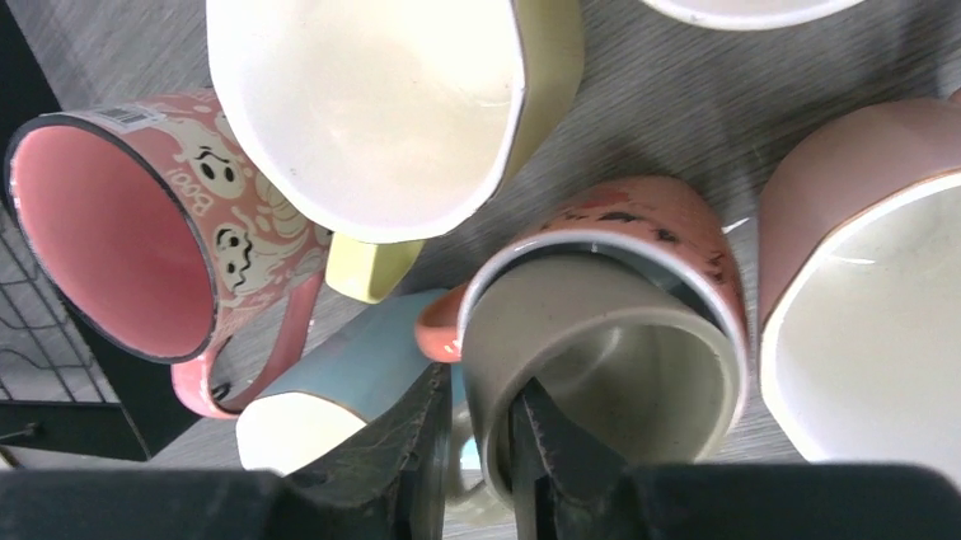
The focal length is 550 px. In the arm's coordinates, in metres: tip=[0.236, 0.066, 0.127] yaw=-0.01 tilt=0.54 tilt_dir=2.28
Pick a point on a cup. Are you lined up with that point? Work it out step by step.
Cup: pixel (576, 327)
Spot straight below the gripper: (577, 238)
Offset right in the picture: about 0.028 m
Offset up in the picture: about 0.029 m, ignoring height (the point only appears below the landing spot because of the viewpoint)
Picture right, in the arm's axes = (cos(yaw), sin(yaw)) = (cos(-0.01), sin(-0.01)) = (1.000, -0.010)
Picture up, in the arm's axes = (-sin(yaw), cos(yaw)) = (0.010, 1.000)
Move = offset right * picture right + offset up * picture up = 0.028 * (1.000, -0.010) + 0.029 * (0.010, 1.000) = (0.028, 0.029) m
Goal = tip + move = (0.236, 0.066) + (0.028, 0.029) = (0.264, 0.095) m
Length of the move = sqrt(0.028^2 + 0.029^2) = 0.040 m
Lined up (within 0.02 m)? 0.040 >= 0.02, so no
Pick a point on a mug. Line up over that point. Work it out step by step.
Mug: pixel (172, 242)
Spot straight below the gripper: (577, 238)
Offset right in the picture: about -0.148 m
Offset up in the picture: about 0.008 m
Picture right, in the arm's axes = (cos(yaw), sin(yaw)) = (cos(-0.01), sin(-0.01)) = (1.000, -0.010)
Picture up, in the arm's axes = (-sin(yaw), cos(yaw)) = (0.010, 1.000)
Move = offset right * picture right + offset up * picture up = -0.148 * (1.000, -0.010) + 0.008 * (0.010, 1.000) = (-0.148, 0.009) m
Goal = tip + move = (0.236, 0.066) + (-0.148, 0.009) = (0.088, 0.075) m
Length of the move = sqrt((-0.148)^2 + 0.009^2) = 0.148 m
Lined up before the move (within 0.02 m)? 0.148 >= 0.02, so no
